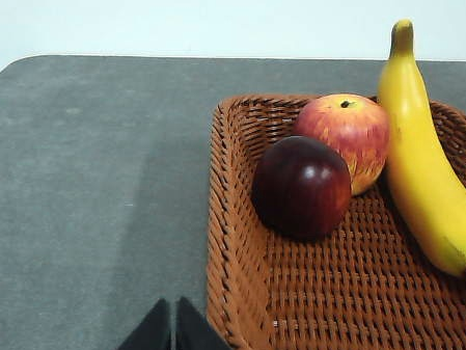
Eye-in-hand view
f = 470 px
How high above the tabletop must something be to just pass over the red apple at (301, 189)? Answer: 6.7 cm
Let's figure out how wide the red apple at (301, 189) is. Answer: 6.3 cm
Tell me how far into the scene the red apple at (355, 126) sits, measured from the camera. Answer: 32.6 cm
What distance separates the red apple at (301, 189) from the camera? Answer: 29.0 cm
